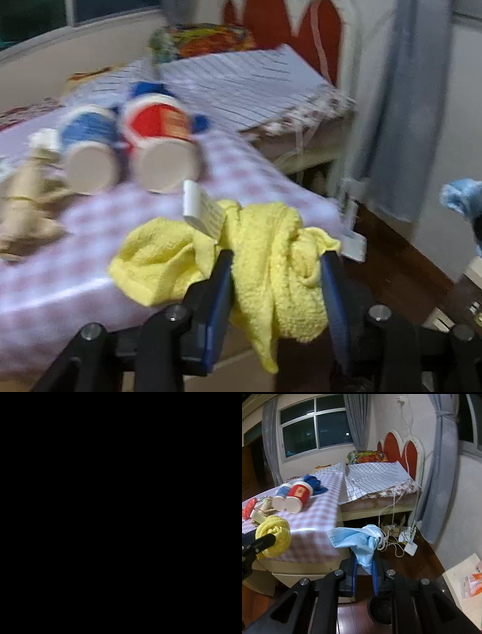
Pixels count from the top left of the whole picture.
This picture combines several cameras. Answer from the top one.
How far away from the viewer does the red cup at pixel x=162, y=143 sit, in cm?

21.9

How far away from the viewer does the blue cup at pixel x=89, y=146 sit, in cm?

22.6

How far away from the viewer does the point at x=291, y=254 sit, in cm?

11.6

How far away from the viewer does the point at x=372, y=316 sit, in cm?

7.0

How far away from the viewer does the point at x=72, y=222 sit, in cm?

21.7

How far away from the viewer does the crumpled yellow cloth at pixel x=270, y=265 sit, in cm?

11.0

